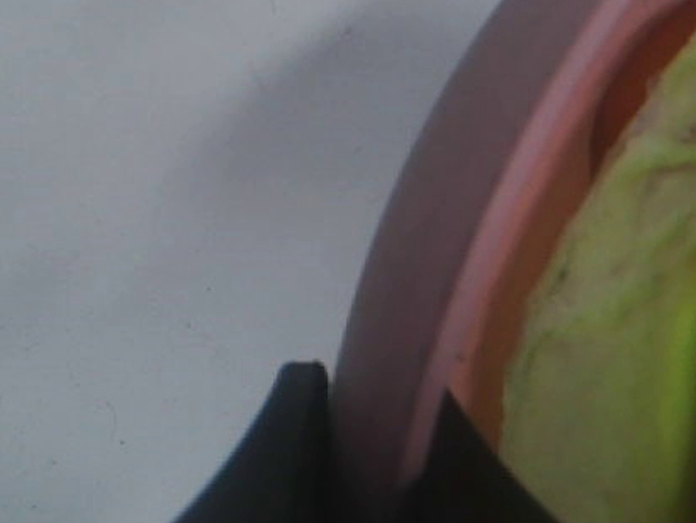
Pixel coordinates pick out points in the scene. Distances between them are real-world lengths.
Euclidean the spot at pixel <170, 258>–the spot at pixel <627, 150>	8 inches.
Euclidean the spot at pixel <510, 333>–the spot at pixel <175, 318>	7 inches.
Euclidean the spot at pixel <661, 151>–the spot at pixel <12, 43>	7 inches.
